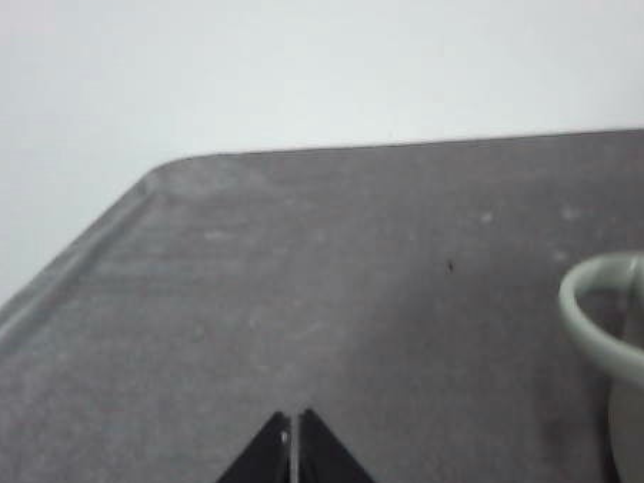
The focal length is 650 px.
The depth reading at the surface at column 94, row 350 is 44.5 centimeters.
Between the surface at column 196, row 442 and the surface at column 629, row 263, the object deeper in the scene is the surface at column 196, row 442.
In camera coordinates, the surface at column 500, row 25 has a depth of 68.4 centimeters.
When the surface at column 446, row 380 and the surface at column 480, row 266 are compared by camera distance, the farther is the surface at column 480, row 266.
